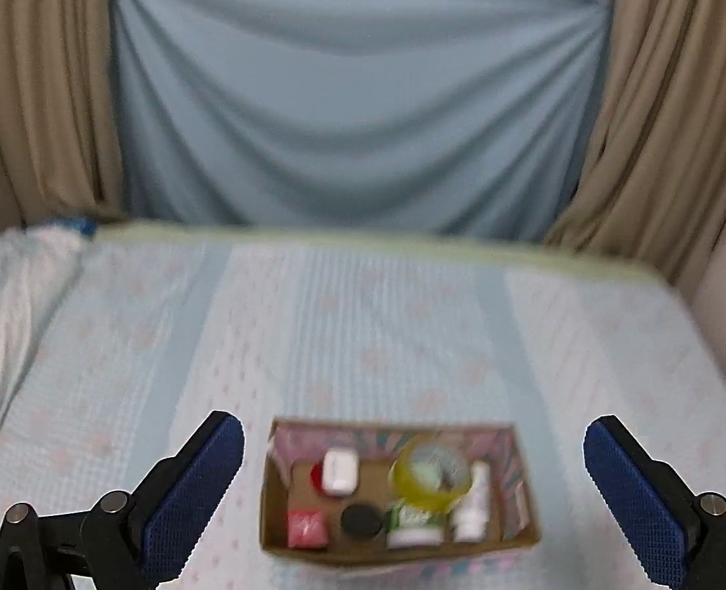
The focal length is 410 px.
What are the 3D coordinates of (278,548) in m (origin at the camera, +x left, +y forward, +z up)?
(0.100, 0.373, -0.271)

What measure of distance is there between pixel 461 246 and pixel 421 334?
315 millimetres

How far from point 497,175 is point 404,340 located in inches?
21.15

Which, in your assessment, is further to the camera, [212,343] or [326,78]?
[326,78]

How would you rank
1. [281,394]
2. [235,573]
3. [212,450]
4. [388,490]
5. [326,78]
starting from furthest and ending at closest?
[326,78], [281,394], [388,490], [235,573], [212,450]

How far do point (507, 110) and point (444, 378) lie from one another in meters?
0.654

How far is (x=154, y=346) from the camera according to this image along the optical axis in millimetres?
690

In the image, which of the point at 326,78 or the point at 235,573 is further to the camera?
the point at 326,78

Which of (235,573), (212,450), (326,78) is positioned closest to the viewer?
(212,450)

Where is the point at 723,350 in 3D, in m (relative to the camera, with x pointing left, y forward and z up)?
(-0.981, 0.783, -0.146)

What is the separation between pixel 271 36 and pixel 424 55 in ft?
1.173

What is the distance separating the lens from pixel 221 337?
0.720m

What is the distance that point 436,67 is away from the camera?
2.710 feet

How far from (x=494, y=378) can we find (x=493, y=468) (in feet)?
0.630

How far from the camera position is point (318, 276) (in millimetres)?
857

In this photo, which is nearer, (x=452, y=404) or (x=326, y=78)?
(x=452, y=404)

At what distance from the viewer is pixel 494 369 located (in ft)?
2.279

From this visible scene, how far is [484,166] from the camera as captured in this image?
0.978 m

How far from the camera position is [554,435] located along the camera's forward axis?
0.592m

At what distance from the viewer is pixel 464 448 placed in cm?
52.1

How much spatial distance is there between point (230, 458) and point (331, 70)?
0.932 meters

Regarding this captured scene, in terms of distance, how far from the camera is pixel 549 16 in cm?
71.4

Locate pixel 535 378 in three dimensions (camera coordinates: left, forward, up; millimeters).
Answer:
(-311, 681, -152)
